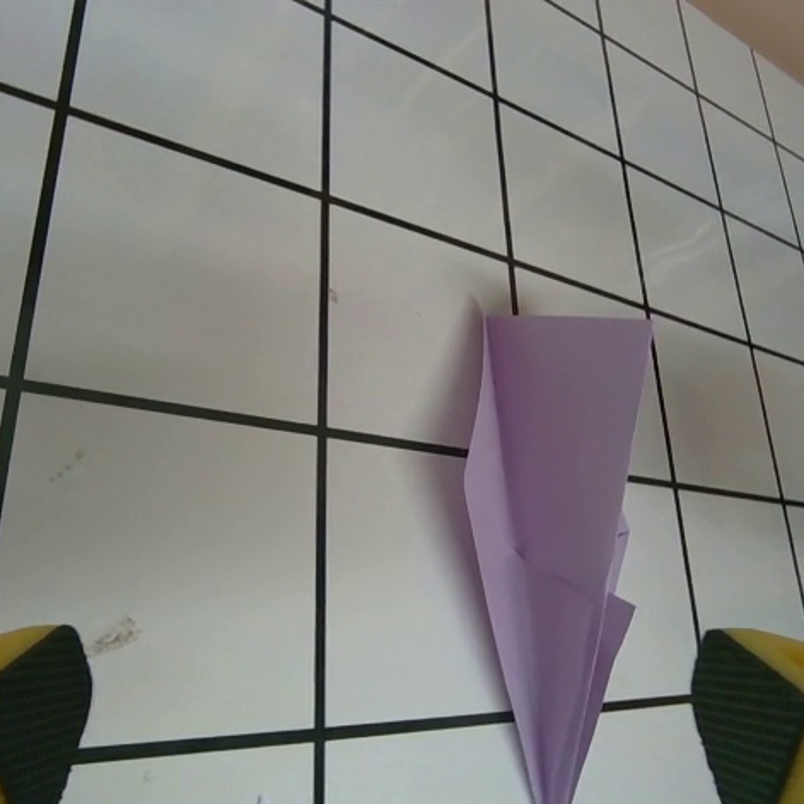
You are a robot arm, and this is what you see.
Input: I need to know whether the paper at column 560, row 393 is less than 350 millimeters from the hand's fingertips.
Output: yes
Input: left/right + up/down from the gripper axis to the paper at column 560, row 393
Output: right: 71 millimeters, down: 43 millimeters
